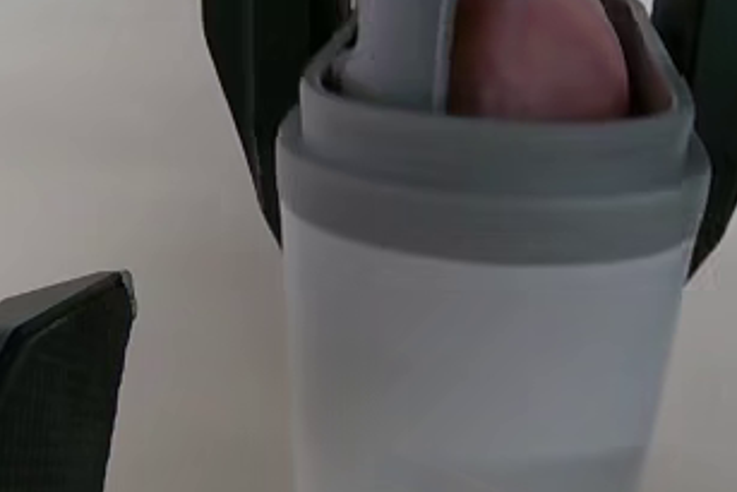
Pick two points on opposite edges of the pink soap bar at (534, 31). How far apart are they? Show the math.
True span ~ 1.7 cm
Opposite edges: (454, 31), (613, 31)
Span in the image = 613 - 454 = 159 px
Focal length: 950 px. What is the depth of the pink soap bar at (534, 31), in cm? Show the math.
Depth = focal length * true span / span in the image = 950 * 1.7 / 159 = 10.2 cm
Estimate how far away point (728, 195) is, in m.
0.118
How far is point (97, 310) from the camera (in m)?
0.088
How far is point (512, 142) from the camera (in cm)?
8.5
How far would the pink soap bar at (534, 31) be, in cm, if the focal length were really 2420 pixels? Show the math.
Depth = focal length * true span / span in the image = 2420 * 1.7 / 159 = 25.9 cm
